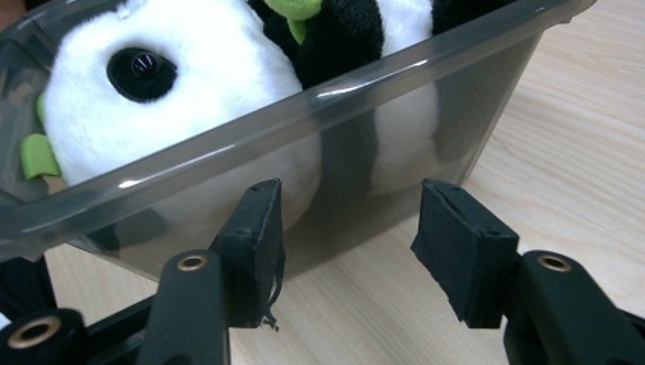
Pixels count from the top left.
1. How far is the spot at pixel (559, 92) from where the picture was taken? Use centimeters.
25.8 cm
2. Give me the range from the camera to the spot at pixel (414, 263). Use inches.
7.6 in
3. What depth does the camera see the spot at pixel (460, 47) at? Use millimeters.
99 mm
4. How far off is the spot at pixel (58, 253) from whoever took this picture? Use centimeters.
23.5 cm
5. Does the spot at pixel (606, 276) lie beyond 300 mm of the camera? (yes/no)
No
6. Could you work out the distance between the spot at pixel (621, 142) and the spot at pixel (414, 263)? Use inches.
6.6 in
